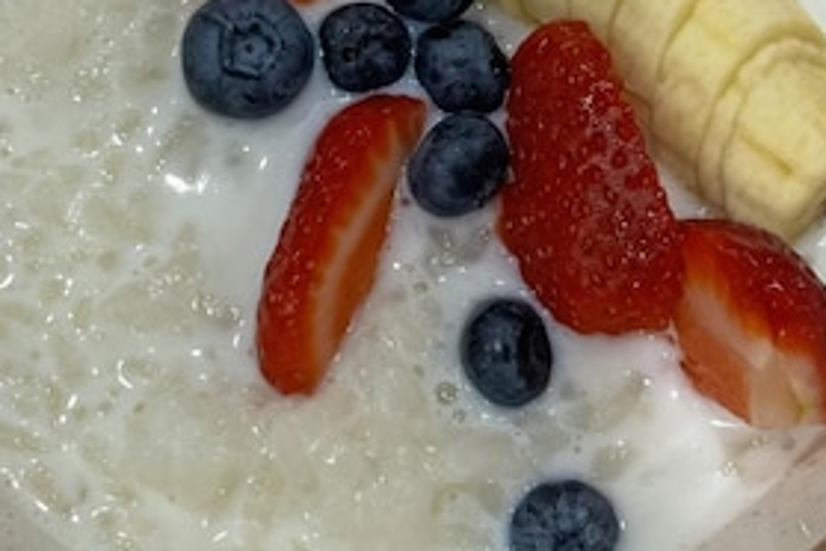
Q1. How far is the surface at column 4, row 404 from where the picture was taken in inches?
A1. 13.4in.

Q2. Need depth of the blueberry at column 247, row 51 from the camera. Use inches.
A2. 13.4in.

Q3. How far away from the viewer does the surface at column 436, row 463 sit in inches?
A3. 13.2in.

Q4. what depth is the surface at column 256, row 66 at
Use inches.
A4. 13.4in.

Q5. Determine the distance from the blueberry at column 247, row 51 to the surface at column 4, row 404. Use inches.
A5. 2.2in.

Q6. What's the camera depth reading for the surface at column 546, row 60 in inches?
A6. 13.1in.

